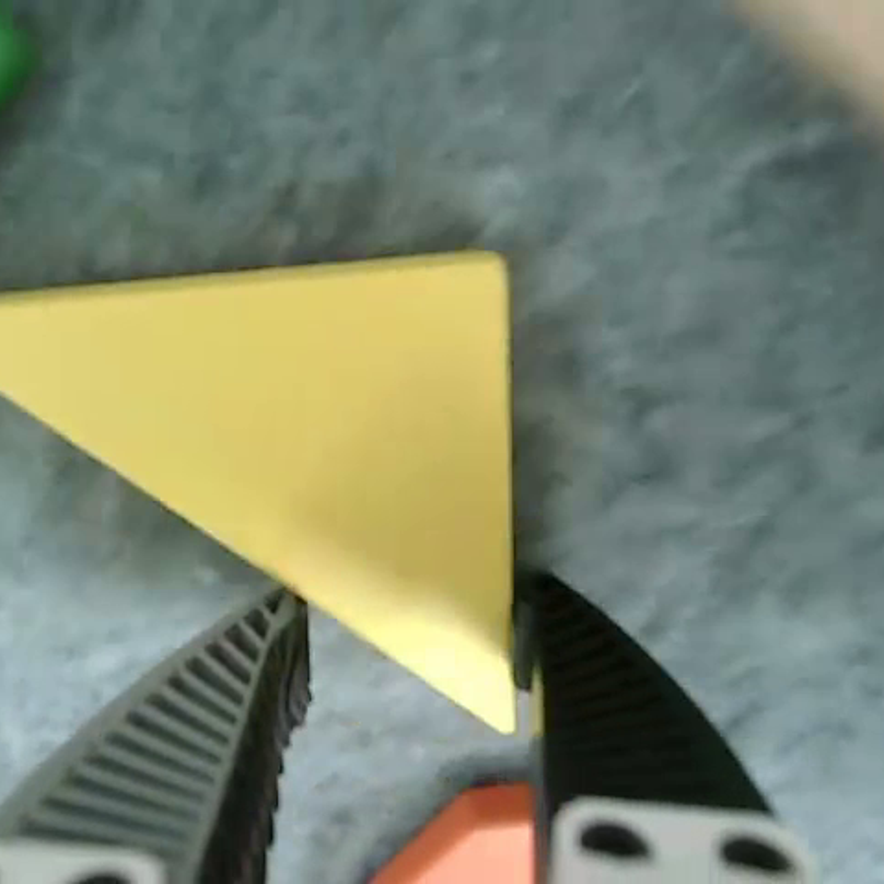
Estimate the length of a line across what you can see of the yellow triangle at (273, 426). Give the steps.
Actual size ≈ 4.1 cm
Opposite edges: (204, 529), (386, 261)
Size in pixels = √((386 - 204)² + (529 - 261)²) = 324 px
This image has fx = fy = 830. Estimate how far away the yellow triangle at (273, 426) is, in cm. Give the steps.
Distance = focal length × actual size / size in pixels = 830 × 4.1 / 324 = 10.5 cm
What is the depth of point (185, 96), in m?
0.09
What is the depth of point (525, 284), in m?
0.10
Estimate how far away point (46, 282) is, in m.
0.10
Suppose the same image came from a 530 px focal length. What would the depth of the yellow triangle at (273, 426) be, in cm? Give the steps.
Distance = focal length × actual size / size in pixels = 530 × 4.1 / 324 = 6.7 cm
